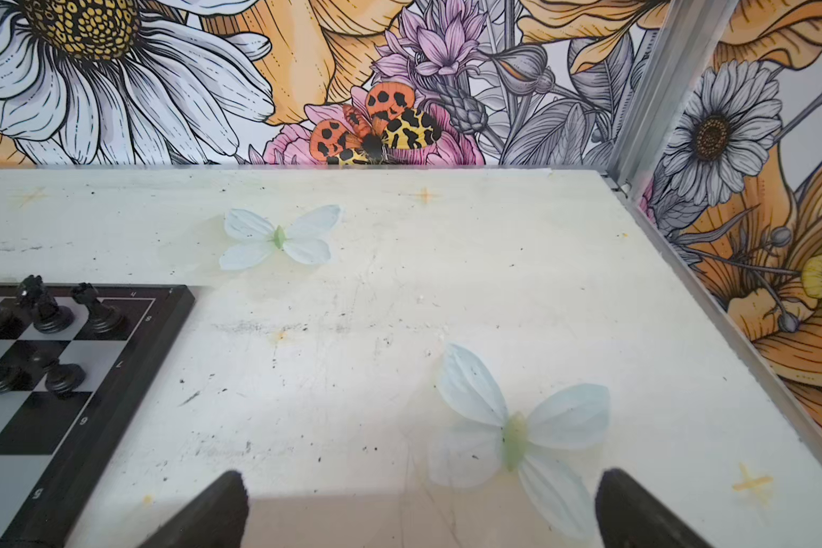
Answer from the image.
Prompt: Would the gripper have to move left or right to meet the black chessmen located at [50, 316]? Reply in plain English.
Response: The answer is left.

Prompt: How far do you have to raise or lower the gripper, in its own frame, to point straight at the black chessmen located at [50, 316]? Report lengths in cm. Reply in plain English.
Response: Go 2.5 centimeters down.

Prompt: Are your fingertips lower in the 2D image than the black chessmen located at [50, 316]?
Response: Yes.

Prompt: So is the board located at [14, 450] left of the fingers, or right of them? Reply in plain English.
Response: Should be left.

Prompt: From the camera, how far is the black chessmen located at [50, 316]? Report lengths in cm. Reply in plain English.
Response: Depth: 21.6 centimeters.

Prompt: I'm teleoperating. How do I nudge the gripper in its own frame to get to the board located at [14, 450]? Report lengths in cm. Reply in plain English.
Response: You'd move 19.5 centimeters left, 5.6 centimeters down and 6.1 centimeters forward.

